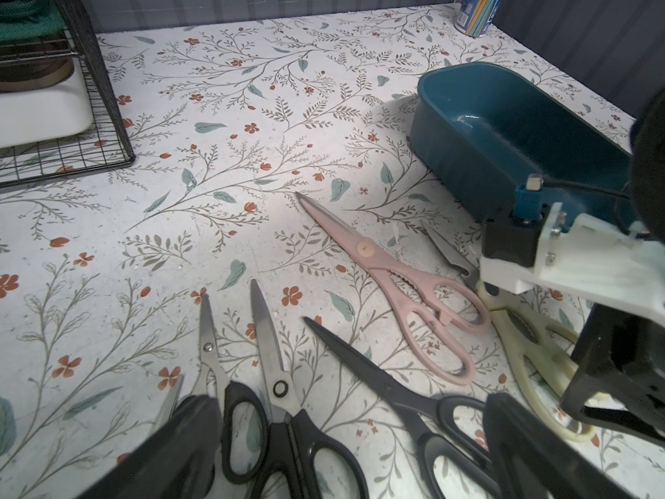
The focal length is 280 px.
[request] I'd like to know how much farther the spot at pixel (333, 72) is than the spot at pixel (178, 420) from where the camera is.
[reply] 32.6 cm farther.
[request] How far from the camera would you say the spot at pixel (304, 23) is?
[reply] 48.0 cm.
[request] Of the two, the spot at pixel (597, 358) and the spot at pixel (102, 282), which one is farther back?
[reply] That would be the spot at pixel (102, 282).
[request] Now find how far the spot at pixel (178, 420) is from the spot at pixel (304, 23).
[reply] roughly 57.0 cm
